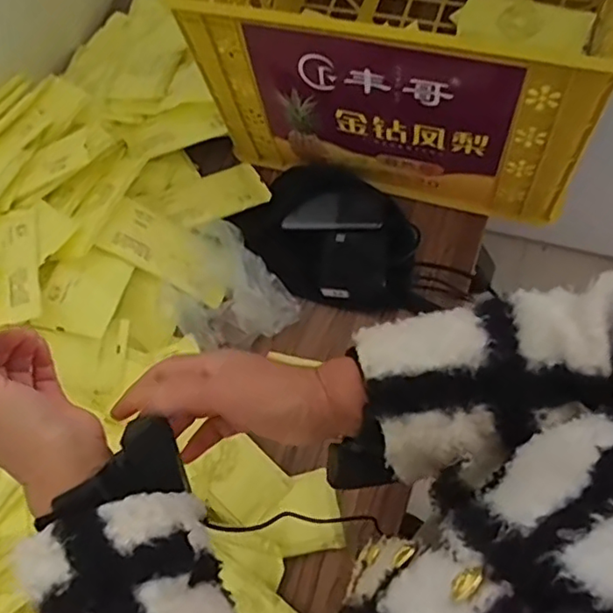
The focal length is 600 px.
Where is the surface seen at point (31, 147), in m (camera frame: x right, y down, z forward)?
(-0.350, -0.202, 0.767)

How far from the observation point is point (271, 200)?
821mm

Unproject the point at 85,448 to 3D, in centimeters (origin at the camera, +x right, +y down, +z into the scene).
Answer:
(-14.3, 9.2, 38.9)

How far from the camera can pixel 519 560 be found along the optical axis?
0.274m

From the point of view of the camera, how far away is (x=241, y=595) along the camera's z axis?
634 mm

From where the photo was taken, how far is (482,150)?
663 mm

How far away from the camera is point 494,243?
1.441 meters

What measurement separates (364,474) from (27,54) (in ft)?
3.713

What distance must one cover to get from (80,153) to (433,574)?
0.629 meters

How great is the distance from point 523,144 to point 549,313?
1.078ft

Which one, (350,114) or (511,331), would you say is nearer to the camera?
(511,331)

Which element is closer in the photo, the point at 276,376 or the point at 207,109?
the point at 276,376

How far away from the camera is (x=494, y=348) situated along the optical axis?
1.219 ft

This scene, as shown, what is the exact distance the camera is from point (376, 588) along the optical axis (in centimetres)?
35.9

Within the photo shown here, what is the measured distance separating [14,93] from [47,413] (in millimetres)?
584

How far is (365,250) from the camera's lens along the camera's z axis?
0.756 m

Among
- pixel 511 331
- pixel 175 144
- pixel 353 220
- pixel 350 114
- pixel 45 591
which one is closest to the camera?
pixel 45 591

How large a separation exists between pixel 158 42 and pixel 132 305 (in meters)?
0.450

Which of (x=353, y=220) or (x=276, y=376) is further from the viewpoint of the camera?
(x=353, y=220)

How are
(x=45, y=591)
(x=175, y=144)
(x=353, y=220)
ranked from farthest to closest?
(x=175, y=144)
(x=353, y=220)
(x=45, y=591)

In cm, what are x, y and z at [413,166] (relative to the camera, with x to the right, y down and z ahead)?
(13.2, -17.2, 74.1)

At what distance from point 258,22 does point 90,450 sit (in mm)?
430

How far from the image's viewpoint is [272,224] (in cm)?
77.6
